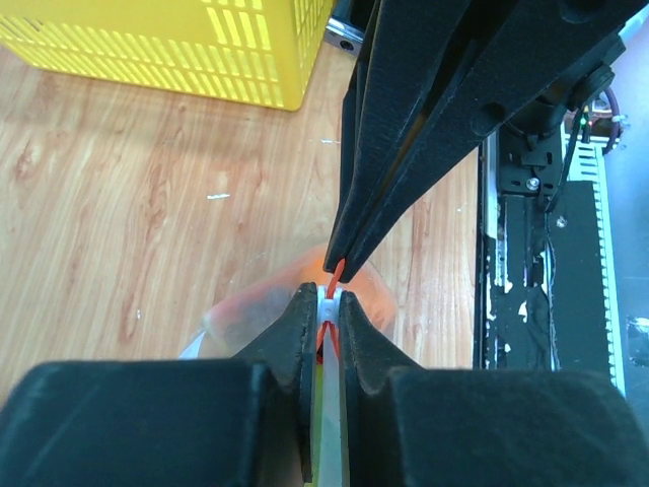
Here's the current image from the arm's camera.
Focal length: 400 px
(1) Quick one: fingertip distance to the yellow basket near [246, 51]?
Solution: 12.4 inches
